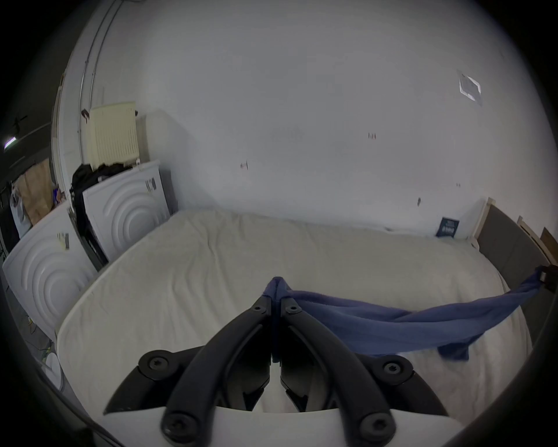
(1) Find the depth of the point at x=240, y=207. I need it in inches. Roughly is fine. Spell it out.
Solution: Forty inches.
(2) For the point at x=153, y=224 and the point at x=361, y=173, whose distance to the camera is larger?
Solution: The point at x=153, y=224.
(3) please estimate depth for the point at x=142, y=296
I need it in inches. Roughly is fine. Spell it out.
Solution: Fifteen inches.
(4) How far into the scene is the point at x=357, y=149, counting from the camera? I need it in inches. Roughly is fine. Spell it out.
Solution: Twenty-six inches.
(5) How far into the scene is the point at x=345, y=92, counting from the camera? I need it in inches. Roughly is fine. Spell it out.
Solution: Twenty-two inches.
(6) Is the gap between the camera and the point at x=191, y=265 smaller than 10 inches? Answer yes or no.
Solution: No.
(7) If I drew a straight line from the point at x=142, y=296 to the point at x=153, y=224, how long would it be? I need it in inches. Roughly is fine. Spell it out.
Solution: Twenty-seven inches.
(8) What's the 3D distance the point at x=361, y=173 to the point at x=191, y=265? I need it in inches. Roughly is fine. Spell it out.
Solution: Thirty-three inches.
